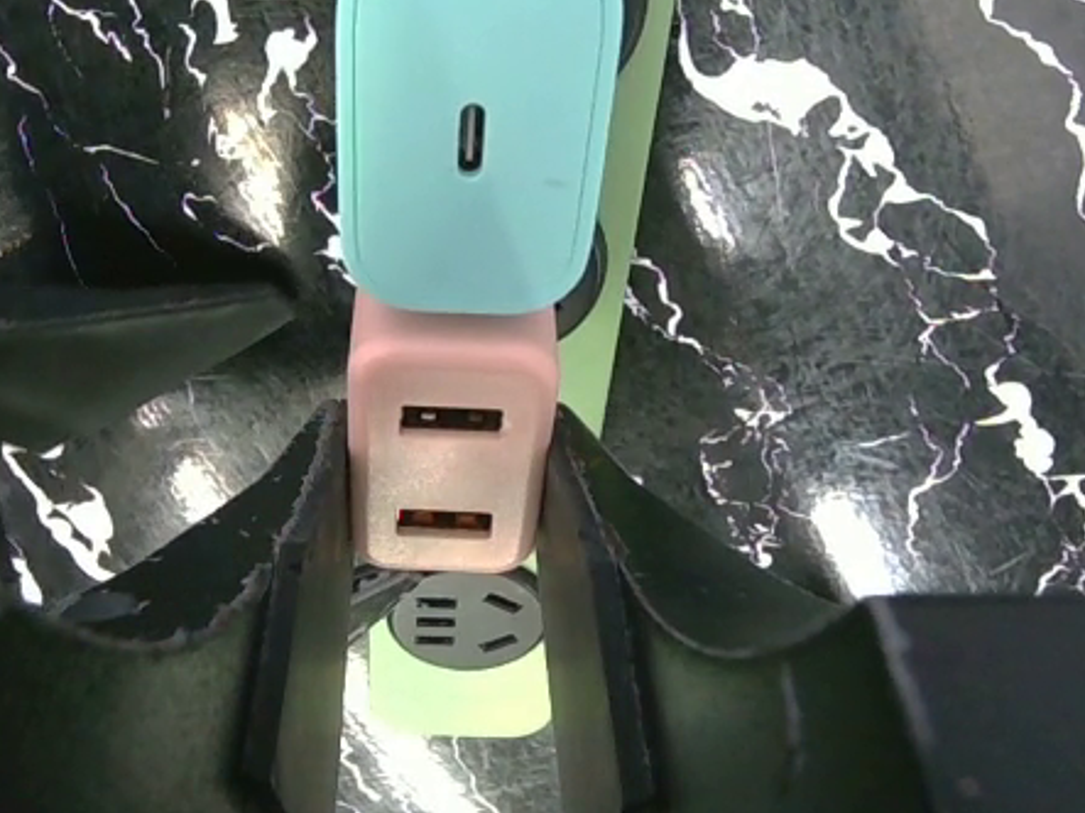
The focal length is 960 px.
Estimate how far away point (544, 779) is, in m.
0.057
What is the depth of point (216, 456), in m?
0.261
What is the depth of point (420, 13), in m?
0.095
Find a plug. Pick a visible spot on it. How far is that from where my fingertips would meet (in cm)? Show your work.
Where the fingertips would meet: at (446, 424), depth: about 14.9 cm
Plug: at (451, 388), depth: about 11.6 cm
Forward = object depth - fingertip depth = 11.6 - 14.9 = -3.3 cm
Right of the fingertips: about 0.1 cm
Down from the fingertips: about -0.9 cm
Distance = sqrt(forward^2 + right^2 + down^2) = sqrt((-3.3)^2 + 0.1^2 + (-0.9)^2) = 3.4 cm
